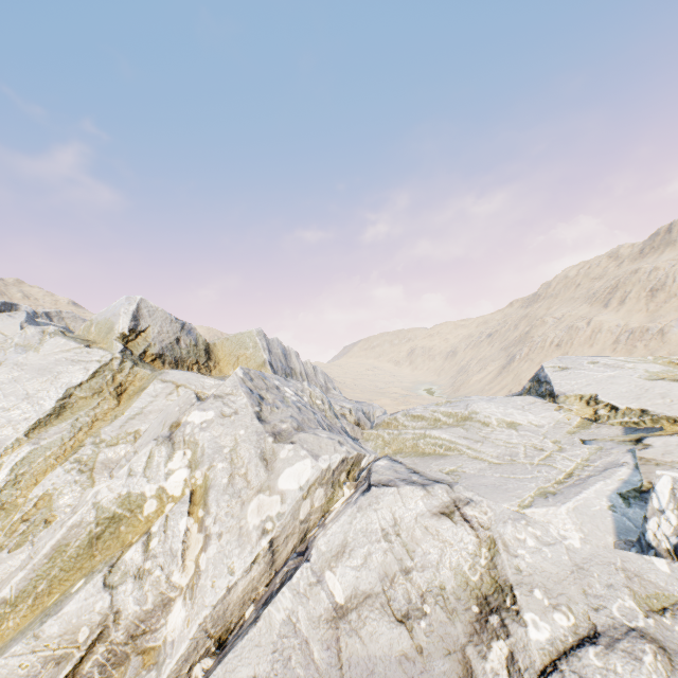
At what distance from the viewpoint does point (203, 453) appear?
7594 millimetres

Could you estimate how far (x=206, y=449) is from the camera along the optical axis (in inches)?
301

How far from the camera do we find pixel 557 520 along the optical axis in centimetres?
709

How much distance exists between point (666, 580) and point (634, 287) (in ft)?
290

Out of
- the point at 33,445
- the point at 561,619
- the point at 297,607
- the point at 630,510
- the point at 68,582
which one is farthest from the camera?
the point at 33,445

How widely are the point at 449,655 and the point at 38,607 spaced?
7518 mm

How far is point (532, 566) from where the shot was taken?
184 inches

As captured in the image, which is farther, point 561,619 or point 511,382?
point 511,382

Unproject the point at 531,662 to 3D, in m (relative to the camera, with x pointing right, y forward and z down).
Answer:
(2.19, 3.87, 3.69)

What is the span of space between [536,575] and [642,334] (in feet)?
217

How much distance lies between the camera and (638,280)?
71562mm

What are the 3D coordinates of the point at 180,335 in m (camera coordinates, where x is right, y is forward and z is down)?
(-8.35, 17.88, -0.20)

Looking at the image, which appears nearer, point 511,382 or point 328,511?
point 328,511

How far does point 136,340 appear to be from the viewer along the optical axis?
1570 cm

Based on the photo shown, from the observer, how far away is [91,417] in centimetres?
1292

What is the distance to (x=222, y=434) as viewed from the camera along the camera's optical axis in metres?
8.03

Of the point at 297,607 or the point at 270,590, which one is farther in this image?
the point at 270,590

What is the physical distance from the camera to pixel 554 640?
400cm

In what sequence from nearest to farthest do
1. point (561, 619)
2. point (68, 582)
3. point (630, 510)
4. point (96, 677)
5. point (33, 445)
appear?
1. point (561, 619)
2. point (96, 677)
3. point (68, 582)
4. point (630, 510)
5. point (33, 445)

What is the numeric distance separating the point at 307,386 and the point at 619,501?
415 inches

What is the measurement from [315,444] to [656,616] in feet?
18.6

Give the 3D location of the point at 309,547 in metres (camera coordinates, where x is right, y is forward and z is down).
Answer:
(-0.55, 6.36, 3.91)

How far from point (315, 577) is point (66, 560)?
5120 millimetres
